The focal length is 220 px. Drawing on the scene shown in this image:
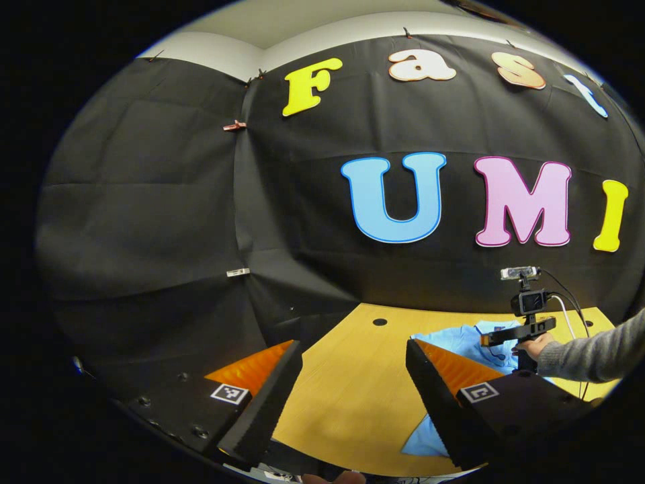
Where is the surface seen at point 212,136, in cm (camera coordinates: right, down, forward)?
(-44.9, -46.2, 67.4)

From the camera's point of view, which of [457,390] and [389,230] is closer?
[457,390]

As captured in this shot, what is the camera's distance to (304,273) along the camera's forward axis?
2.964 feet

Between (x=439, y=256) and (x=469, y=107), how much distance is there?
22.48 inches

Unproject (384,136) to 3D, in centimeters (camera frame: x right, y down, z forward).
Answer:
(18.4, -38.0, 58.4)

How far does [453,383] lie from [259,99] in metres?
1.140

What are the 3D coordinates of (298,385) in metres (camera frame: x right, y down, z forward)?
(-0.076, 0.402, 0.423)

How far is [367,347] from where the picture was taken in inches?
22.31

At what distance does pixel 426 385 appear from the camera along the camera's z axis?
82 mm

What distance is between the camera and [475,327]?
54.4 centimetres

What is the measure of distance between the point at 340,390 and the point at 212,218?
733mm

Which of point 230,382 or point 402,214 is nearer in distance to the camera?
point 230,382

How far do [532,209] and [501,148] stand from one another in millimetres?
230

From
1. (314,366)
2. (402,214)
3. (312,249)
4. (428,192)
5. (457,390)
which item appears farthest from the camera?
(312,249)

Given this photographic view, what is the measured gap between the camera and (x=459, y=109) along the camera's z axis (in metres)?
0.439

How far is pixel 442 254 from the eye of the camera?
60.7cm

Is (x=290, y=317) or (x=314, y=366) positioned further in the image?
(x=290, y=317)

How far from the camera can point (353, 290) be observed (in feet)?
2.891

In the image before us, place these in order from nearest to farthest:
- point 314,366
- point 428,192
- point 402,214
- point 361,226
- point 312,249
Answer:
point 314,366, point 428,192, point 402,214, point 361,226, point 312,249

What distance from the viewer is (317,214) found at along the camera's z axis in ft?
2.573

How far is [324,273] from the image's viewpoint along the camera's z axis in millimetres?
885

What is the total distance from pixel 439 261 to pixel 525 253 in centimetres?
30.3

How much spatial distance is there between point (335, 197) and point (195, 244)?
1.726 ft
